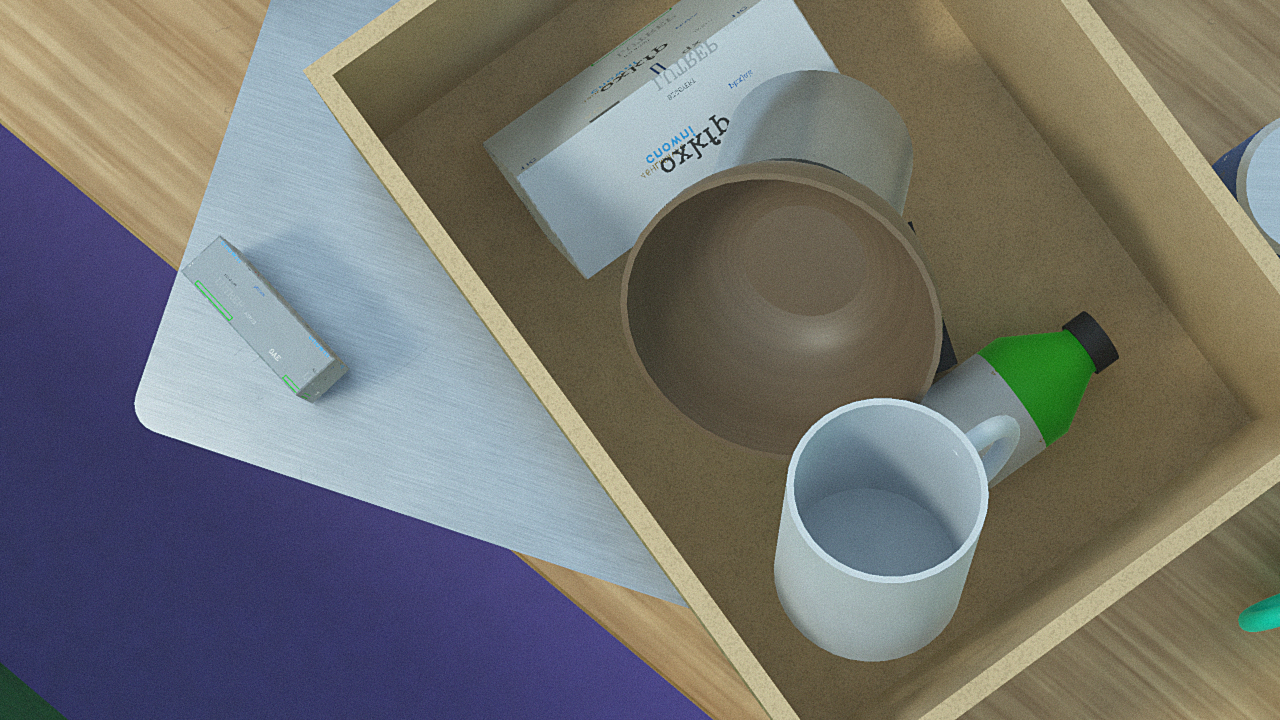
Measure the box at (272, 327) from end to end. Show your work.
Actual size ≈ 9.6 cm
Edge pixels: (202, 252), (328, 388)
Size in pixels = √((328 - 202)² + (388 - 252)²) = 185 px
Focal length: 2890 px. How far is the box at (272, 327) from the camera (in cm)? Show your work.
Depth = focal length · actual size / size in pixels = 2890 · 9.6 / 185 = 150.0 cm
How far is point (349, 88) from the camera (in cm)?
132.9
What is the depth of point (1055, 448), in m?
1.486
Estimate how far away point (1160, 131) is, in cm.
127.9
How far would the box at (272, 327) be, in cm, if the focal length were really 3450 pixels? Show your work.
Depth = focal length · actual size / size in pixels = 3450 · 9.6 / 185 = 179.0 cm
